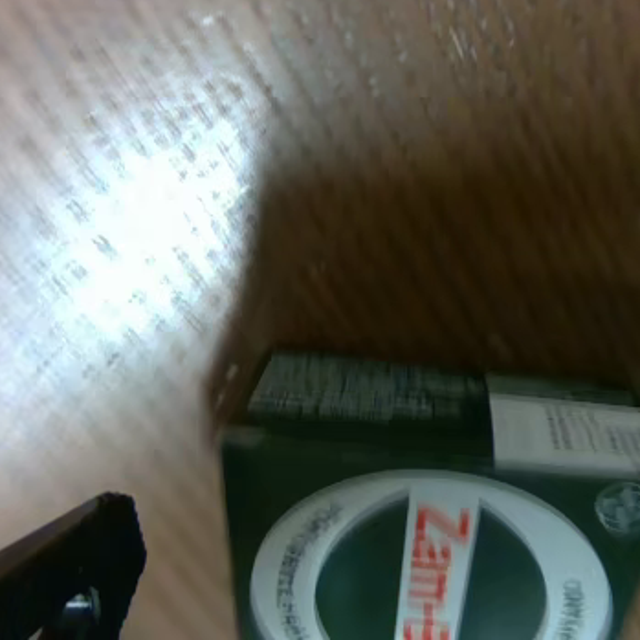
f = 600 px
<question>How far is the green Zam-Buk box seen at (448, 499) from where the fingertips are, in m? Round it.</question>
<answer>0.02 m</answer>
